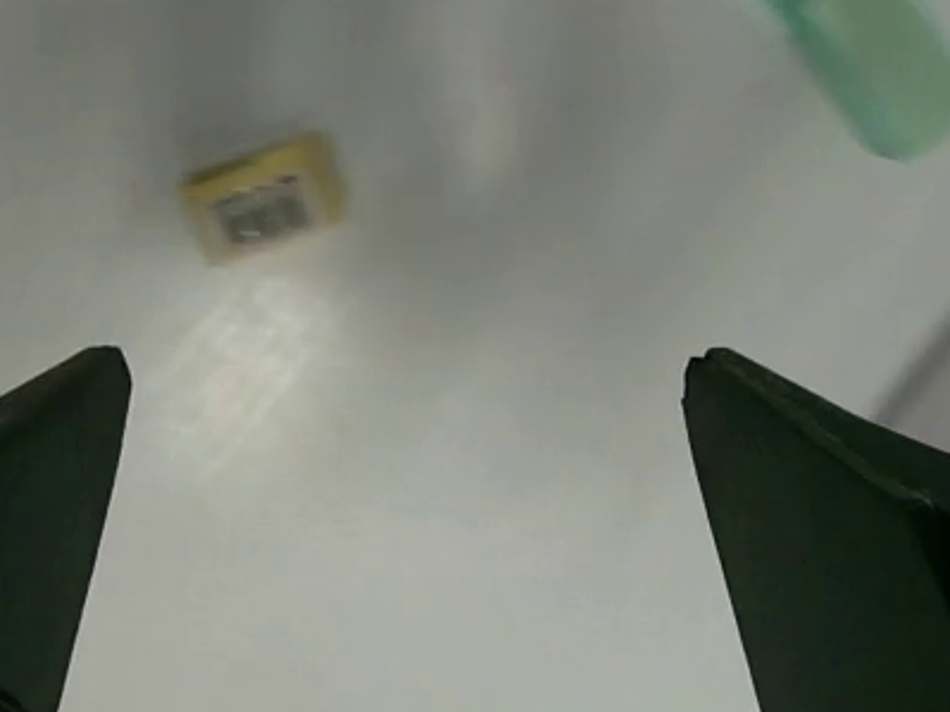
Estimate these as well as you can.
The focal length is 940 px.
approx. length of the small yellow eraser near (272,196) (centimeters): 4
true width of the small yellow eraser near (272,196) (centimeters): 2
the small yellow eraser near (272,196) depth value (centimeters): 22
